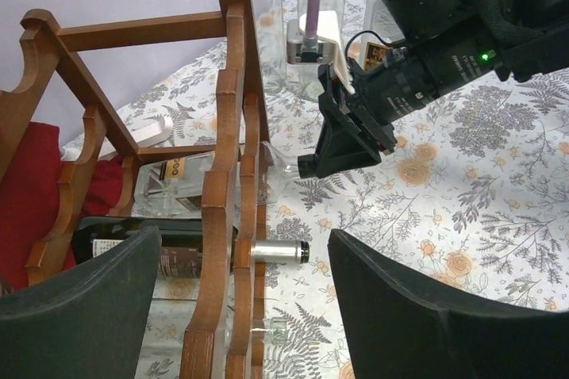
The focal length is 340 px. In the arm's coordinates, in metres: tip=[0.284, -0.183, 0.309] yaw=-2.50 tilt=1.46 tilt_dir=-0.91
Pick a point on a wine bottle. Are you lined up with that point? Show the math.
Wine bottle: pixel (102, 231)
Spot straight below the gripper: (284, 347)
Gap right in the image: about -0.209 m
Gap up in the image: about 0.120 m
Image right, in the arm's axes = (cos(yaw), sin(yaw)) = (cos(-2.50), sin(-2.50)) = (-0.801, -0.598)
Image up, in the arm's axes = (-sin(yaw), cos(yaw)) = (0.598, -0.801)
Move = gap right * image right + gap up * image up = -0.209 * (-0.801, -0.598) + 0.120 * (0.598, -0.801) = (0.239, 0.029) m
Goal = tip + move = (0.284, -0.183) + (0.239, 0.029) = (0.523, -0.154) m
Length of the move = sqrt(0.239^2 + 0.029^2) = 0.241 m
Lined up (within 0.02 m)? 0.241 >= 0.02, so no
